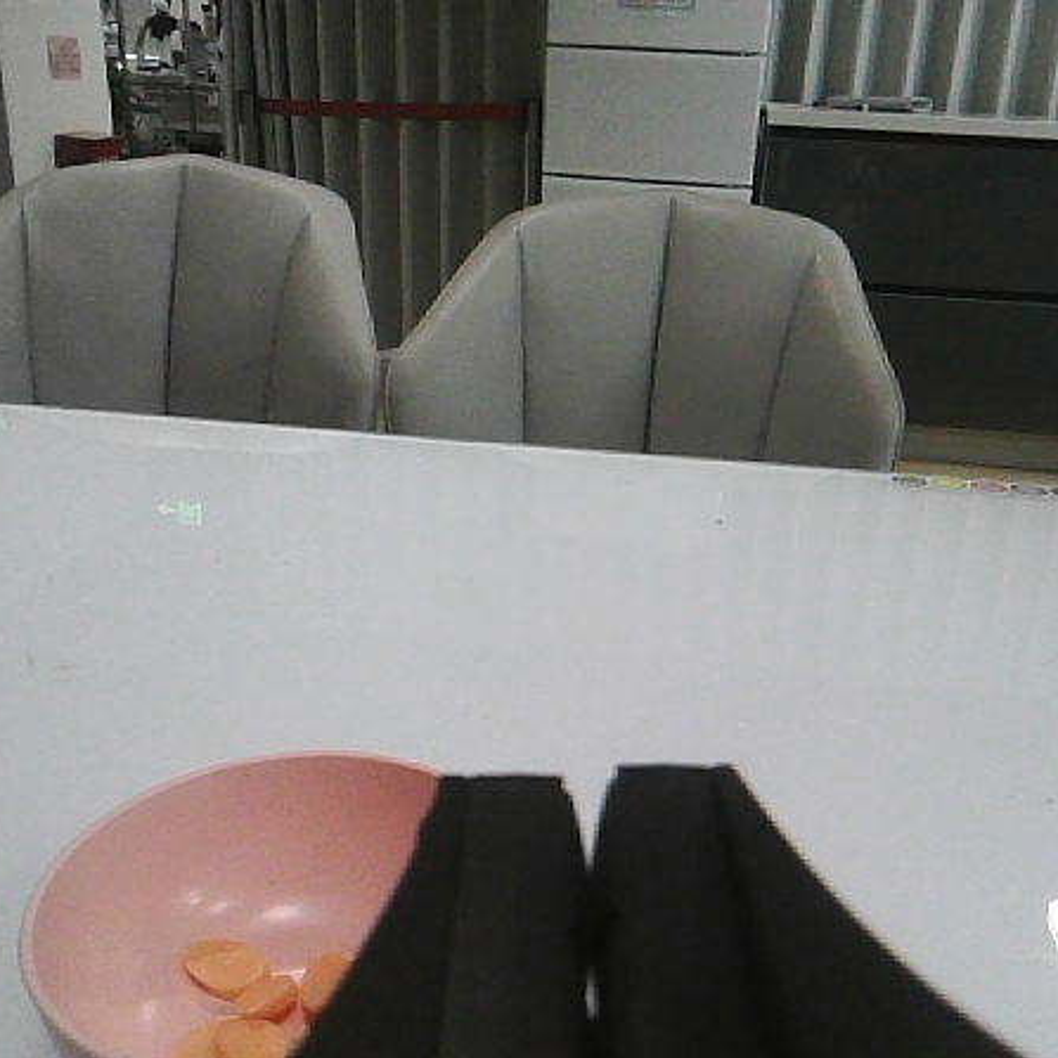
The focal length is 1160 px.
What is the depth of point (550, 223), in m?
1.150
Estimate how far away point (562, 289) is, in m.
1.143
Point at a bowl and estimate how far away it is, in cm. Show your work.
Location: (275, 853)
Endpoints: (96, 823), (304, 963)
Size in the image = √((304 − 96)² + (963 − 823)²) = 251 px
Physical size ≈ 7.8 cm
Depth = focal length × physical size / size in the image = 1160 × 7.8 / 251 = 36.0 cm
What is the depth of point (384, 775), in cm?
37.6
